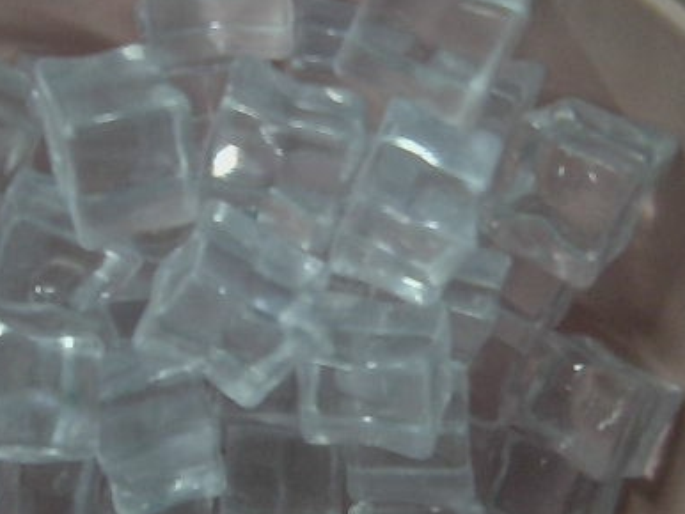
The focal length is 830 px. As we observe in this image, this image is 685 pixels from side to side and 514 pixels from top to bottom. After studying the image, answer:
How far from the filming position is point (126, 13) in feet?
0.489

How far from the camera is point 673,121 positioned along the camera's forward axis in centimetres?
13.9

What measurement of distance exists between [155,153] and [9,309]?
38 mm

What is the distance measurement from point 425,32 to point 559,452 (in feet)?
0.266

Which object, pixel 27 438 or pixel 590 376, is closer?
pixel 27 438

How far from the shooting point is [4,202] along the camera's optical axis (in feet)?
0.469

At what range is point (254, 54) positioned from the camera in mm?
146

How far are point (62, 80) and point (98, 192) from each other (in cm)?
2.0

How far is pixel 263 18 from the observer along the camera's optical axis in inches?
5.66

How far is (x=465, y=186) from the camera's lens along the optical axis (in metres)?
0.148

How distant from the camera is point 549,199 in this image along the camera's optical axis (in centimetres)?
15.3

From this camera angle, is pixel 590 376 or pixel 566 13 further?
pixel 590 376

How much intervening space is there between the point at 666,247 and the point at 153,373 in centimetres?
9.4

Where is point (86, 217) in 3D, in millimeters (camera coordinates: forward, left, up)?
(142, 45, 7)

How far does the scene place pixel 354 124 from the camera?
0.147 meters

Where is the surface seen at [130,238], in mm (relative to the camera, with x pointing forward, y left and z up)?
(145, 38, 3)

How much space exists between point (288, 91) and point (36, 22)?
46mm

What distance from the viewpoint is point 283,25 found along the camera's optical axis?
14.4 centimetres

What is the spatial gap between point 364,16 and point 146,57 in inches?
1.51

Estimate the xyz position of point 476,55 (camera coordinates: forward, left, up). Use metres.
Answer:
(0.145, -0.022, 0.034)
